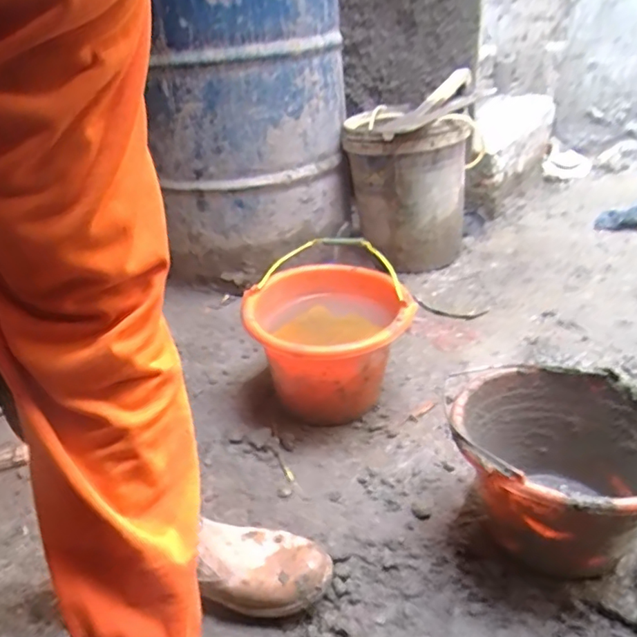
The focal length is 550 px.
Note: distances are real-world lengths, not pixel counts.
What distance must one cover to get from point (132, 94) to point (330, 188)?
3.796 feet

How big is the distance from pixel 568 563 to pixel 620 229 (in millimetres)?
1115

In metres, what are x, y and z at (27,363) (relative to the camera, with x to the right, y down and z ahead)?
(-0.148, 0.023, 0.279)

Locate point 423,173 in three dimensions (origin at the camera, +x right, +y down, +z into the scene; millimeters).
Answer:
(243, -336, 1270)

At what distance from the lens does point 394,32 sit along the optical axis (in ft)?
4.835

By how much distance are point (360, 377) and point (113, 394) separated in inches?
24.60

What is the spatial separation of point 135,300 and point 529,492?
42.9 centimetres

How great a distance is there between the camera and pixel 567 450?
708mm

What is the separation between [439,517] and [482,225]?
1.000 metres

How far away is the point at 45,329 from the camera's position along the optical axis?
0.916 feet

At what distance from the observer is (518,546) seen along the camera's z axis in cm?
66.2

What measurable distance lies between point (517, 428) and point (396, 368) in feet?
1.115

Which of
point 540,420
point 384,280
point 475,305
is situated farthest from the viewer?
point 475,305

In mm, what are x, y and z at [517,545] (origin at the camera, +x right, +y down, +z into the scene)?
(241, 276, 663)

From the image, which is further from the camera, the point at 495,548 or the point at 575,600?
the point at 495,548

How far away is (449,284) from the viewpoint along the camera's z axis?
53.34 inches

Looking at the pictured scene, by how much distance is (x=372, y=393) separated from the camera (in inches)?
35.79

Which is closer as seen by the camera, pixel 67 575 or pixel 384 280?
pixel 67 575

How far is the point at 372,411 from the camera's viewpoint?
3.109ft

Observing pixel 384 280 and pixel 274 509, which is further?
pixel 384 280

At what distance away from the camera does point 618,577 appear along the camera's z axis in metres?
0.610

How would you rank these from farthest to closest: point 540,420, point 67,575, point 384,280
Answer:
point 384,280 > point 540,420 > point 67,575

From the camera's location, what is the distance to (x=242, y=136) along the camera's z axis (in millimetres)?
1215
